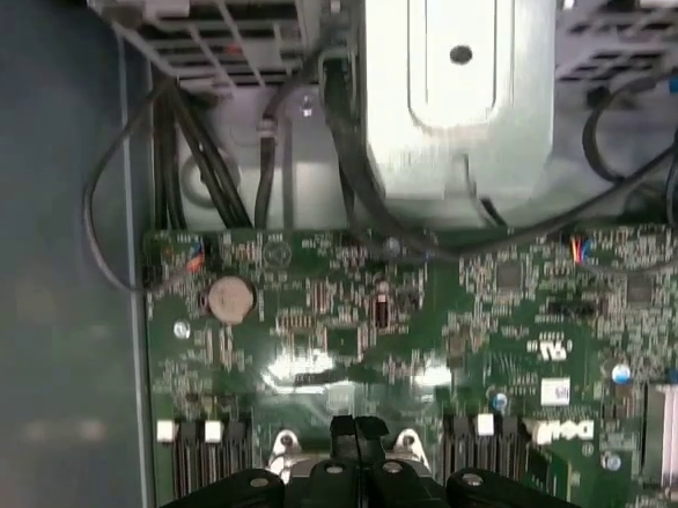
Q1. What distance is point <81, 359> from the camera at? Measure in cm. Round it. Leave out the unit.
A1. 16

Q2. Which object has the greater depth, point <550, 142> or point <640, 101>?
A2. point <640, 101>

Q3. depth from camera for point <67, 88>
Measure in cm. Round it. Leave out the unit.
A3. 15

